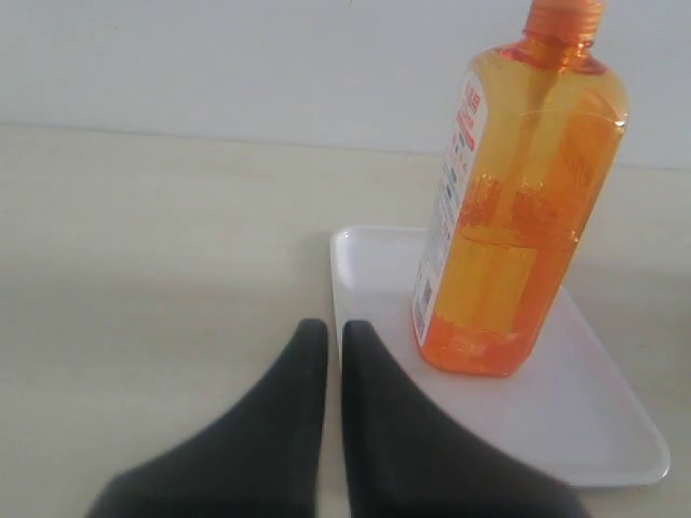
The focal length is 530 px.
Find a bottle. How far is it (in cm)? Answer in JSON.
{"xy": [517, 204], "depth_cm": 29.5}
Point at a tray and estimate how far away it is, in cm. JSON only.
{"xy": [587, 414], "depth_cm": 35.3}
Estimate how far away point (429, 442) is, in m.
0.07
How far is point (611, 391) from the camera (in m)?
0.37
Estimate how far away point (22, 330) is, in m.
0.37
